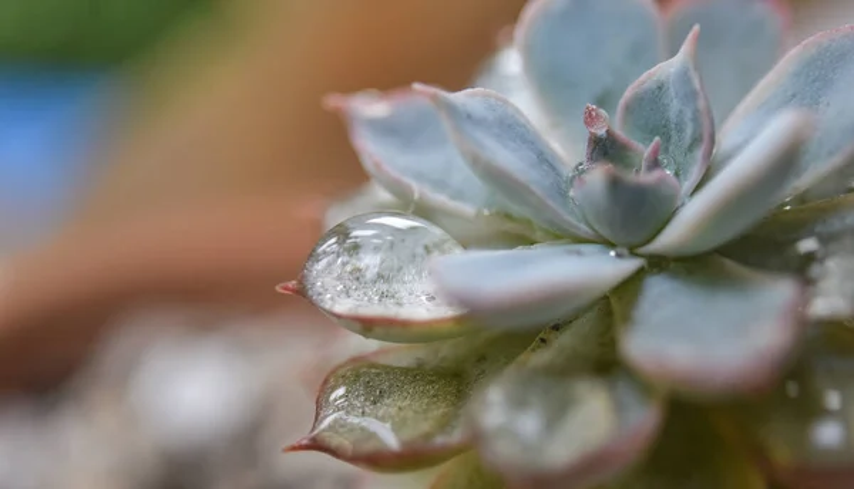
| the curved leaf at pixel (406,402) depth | 3.3 inches |
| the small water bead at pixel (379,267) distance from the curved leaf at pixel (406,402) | 0.3 inches |
